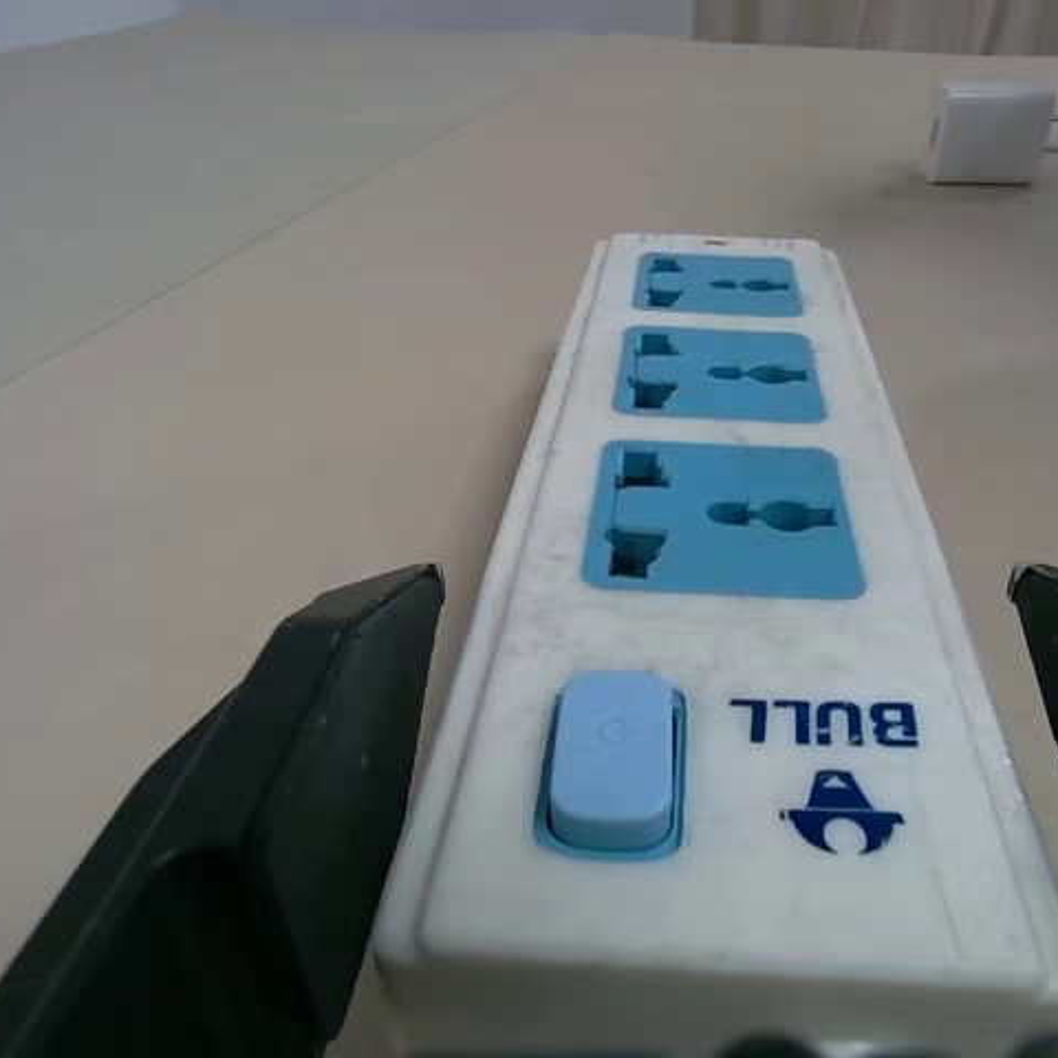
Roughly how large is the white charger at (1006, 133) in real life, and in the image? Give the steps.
Actual size ≈ 4.7 cm
Endpoints: (931, 133), (1050, 133)
Size in the image = 1050 - 931 = 119 px
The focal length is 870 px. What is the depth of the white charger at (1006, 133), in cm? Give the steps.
Depth = focal length × actual size / size in the image = 870 × 4.7 / 119 = 34.4 cm
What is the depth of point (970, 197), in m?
0.350
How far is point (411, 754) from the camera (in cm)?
9.4
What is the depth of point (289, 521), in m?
0.176
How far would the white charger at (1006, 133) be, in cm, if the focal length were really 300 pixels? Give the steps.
Depth = focal length × actual size / size in the image = 300 × 4.7 / 119 = 11.8 cm
